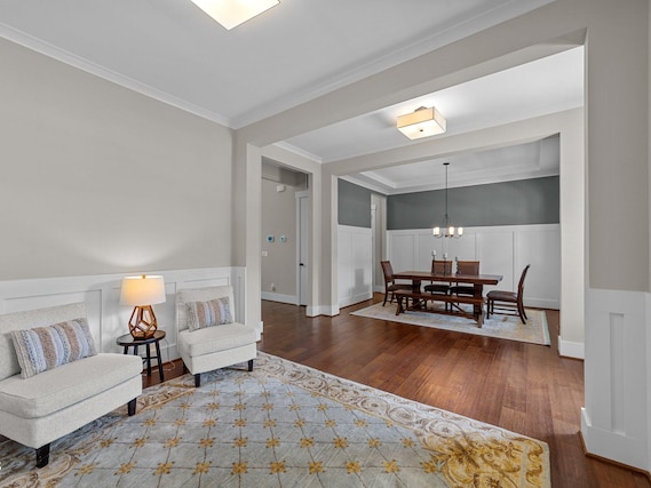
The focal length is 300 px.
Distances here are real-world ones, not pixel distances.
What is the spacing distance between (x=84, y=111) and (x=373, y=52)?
8.72 feet

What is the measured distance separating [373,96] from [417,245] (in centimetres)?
563

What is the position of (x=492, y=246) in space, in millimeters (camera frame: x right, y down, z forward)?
(3837, 54, 6756)

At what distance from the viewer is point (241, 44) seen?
2470mm

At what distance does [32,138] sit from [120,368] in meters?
2.01

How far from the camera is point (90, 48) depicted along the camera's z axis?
255 cm

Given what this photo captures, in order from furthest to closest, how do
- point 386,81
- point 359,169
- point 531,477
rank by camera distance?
point 359,169, point 386,81, point 531,477

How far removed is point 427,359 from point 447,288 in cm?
248

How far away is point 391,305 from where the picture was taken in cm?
639

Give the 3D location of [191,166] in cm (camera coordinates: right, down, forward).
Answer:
(-160, -93, 359)

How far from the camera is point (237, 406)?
2364 mm

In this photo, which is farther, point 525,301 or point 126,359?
point 525,301

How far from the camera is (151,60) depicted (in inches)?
107

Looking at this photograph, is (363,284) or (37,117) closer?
(37,117)

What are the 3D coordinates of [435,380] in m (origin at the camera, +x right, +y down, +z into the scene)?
(1.05, 1.30, 2.83)

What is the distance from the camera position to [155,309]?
3272 millimetres

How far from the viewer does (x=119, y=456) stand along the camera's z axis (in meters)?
1.81

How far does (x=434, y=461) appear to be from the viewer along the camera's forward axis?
1.74 meters

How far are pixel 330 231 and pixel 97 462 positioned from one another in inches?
166

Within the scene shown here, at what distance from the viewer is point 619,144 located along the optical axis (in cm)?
173

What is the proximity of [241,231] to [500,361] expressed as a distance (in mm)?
3472

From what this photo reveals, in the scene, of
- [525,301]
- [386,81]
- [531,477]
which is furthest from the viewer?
[525,301]

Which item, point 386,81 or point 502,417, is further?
point 386,81
